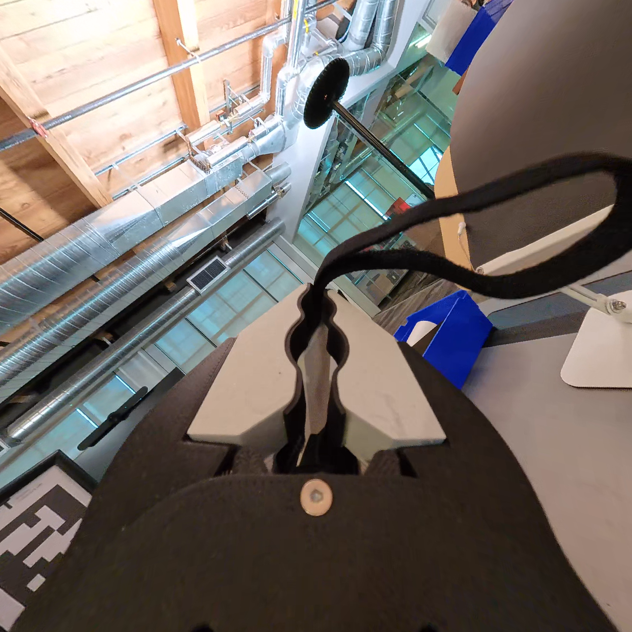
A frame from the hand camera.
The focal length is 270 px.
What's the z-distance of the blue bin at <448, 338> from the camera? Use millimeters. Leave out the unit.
510
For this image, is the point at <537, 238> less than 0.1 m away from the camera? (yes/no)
no
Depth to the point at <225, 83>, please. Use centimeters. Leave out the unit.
285.6
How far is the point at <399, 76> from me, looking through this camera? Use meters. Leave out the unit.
4.058
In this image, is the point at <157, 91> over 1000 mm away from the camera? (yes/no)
yes
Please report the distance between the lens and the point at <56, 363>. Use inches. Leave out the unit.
149.3
